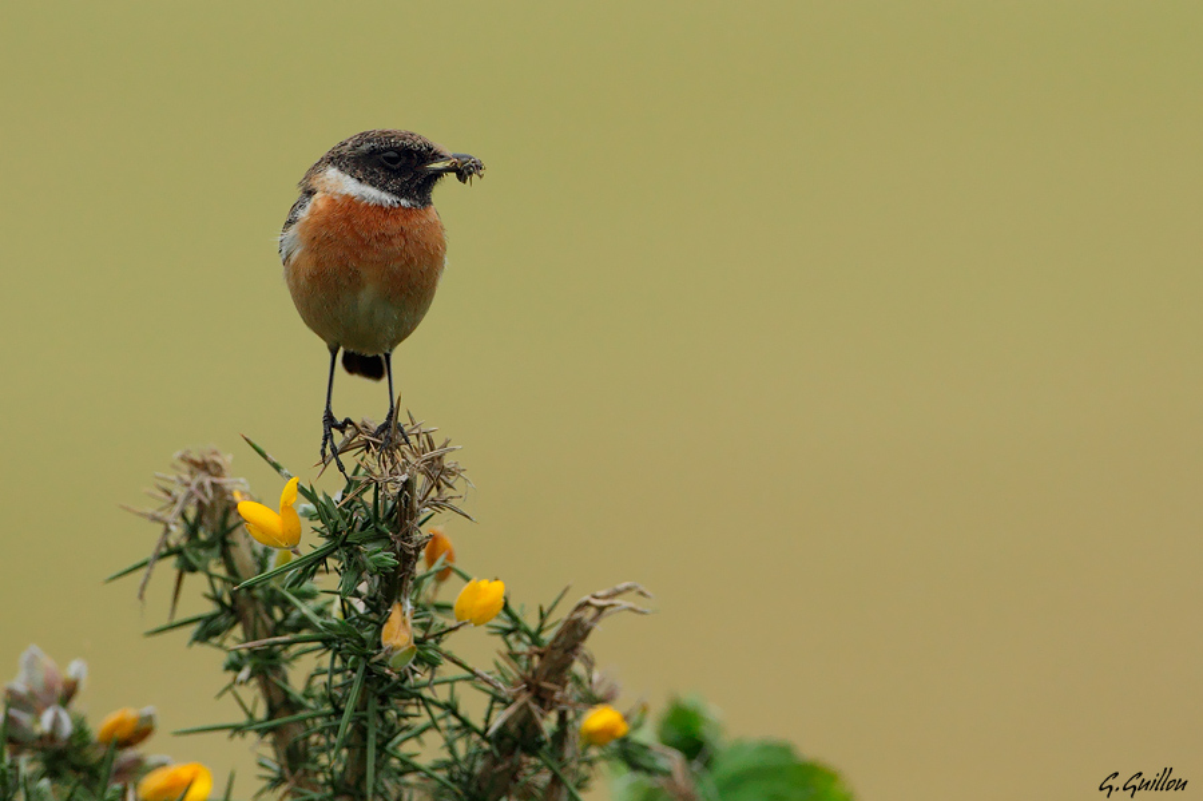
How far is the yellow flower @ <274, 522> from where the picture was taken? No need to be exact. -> 389 mm.
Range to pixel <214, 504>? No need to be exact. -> 426 mm.
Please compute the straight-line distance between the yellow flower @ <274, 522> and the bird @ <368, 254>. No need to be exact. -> 148 mm.
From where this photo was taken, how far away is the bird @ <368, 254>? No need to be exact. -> 512 mm.
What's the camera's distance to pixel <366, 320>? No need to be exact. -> 507 mm.
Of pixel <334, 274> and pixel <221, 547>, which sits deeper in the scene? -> Pixel <334, 274>.
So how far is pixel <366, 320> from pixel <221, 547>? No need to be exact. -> 107 mm.
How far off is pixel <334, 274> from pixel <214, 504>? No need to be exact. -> 113 mm.
